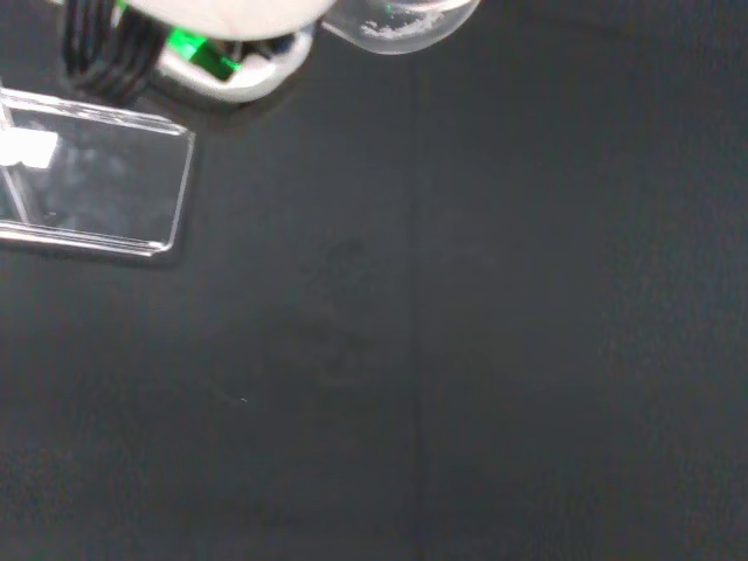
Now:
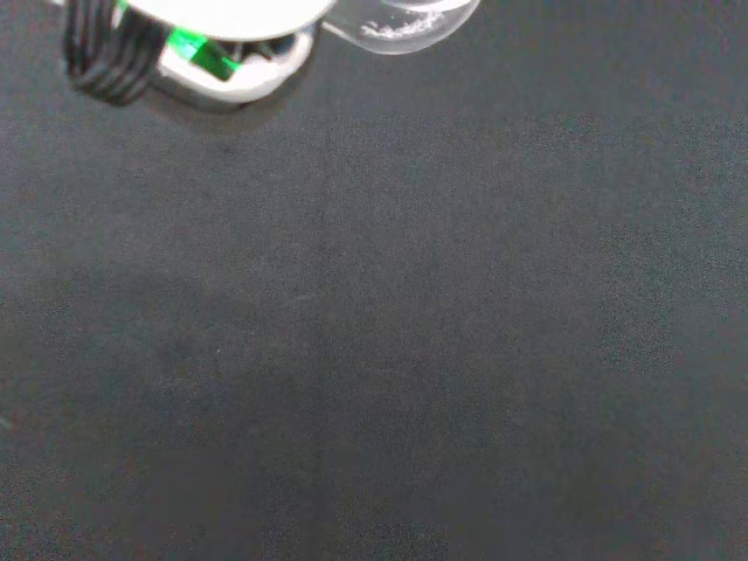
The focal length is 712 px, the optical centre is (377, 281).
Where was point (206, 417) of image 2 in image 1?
[355, 400]
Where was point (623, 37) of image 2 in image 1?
[605, 166]
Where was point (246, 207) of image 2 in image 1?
[370, 276]
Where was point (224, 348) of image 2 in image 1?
[363, 361]
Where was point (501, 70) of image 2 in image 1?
[525, 188]
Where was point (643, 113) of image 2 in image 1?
[618, 217]
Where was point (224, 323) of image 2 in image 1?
[362, 346]
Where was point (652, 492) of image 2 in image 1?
[622, 456]
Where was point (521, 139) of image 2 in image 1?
[539, 234]
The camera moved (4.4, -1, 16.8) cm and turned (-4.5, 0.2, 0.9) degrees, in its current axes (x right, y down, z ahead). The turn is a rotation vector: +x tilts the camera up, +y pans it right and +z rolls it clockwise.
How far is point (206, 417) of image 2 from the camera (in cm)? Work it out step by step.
Same point in image 1: (355, 400)
Lens distortion: small
Corrected for the turn = (355, 400) rotated by (4.5, -0.2, -0.9) degrees = (354, 344)
Parallax in x = 354 - 206 = 148 px
Pixels from centre = 354 - 377 = -23 px
Depth = (focal length × move right - pixels from centre × move ahead) / parallax = (712 × 4.4 - (-23) × 16.8) / 148 = (3132.8 - (-386.4)) / 148 = 3519.2 / 148 = 23.8 cm
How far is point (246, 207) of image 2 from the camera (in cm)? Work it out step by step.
Same point in image 1: (370, 276)
Lens distortion: small
Corrected for the turn = (370, 276) rotated by (4.5, -0.2, -0.9) degrees = (367, 220)
Parallax in x = 367 - 246 = 121 px
Pixels from centre = 367 - 377 = -10 px
Depth = (focal length × move right - pixels from centre × move ahead) / parallax = (712 × 4.4 - (-10) × 16.8) / 121 = (3132.8 - (-168)) / 121 = 3300.8 / 121 = 27.3 cm
